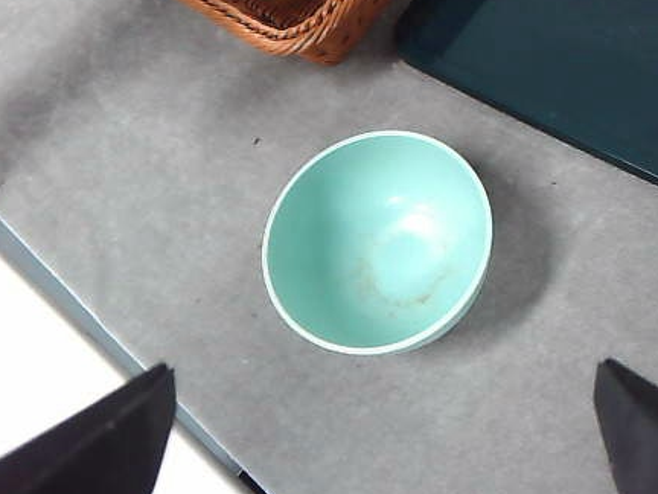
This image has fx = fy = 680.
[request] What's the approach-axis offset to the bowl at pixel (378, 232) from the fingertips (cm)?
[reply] 26.6 cm
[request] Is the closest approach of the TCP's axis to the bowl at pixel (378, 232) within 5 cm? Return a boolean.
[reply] false
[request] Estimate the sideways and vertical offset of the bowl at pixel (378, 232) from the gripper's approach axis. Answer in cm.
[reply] 0.4 cm to the left, 8.0 cm down
